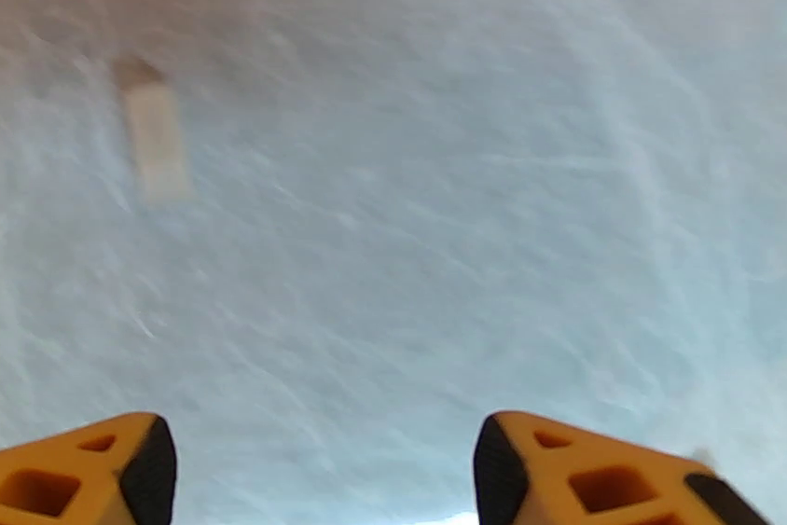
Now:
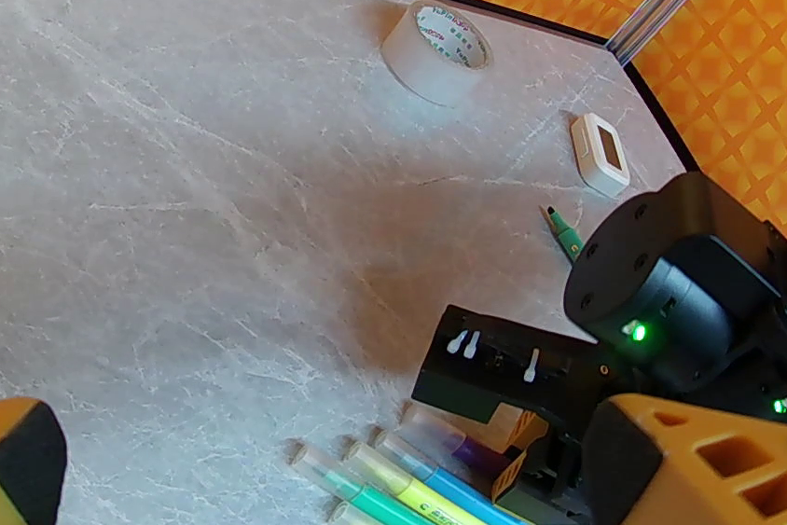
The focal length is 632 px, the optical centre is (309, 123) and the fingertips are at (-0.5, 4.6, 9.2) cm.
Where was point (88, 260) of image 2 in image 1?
[466, 245]
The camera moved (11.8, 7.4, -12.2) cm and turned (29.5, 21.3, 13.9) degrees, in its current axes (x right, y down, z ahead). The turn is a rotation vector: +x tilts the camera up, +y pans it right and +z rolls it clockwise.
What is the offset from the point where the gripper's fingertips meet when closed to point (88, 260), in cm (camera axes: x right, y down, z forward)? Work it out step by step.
Match in image 1: (466, 245)
Lens distortion: small
Without the rotation = (466, 245) rotated by (-29.5, -21.3, -13.9) degrees = (311, 622)
Shift in y = 622 − 260 = 362 px
Pixels from centre = 622 − 123 = 499 px
Depth = (focal length × move down − pixels from centre × move ahead) ÷ shift = (632 × 7.4 − 499 × (-12.2)) ÷ 362 = (4676.8 − (-6087.8)) ÷ 362 = 10764.6 ÷ 362 = 29.7 cm
Right of the camera ≈ -11.2 cm
Down from the camera ≈ 6.9 cm
Offset = (right, down, depth) − fingertips = (-11.2, 6.9, 29.7) − (-0.5, 4.6, 9.2) = (-10.7, 2.3, 20.5) cm
Between the fingers? no
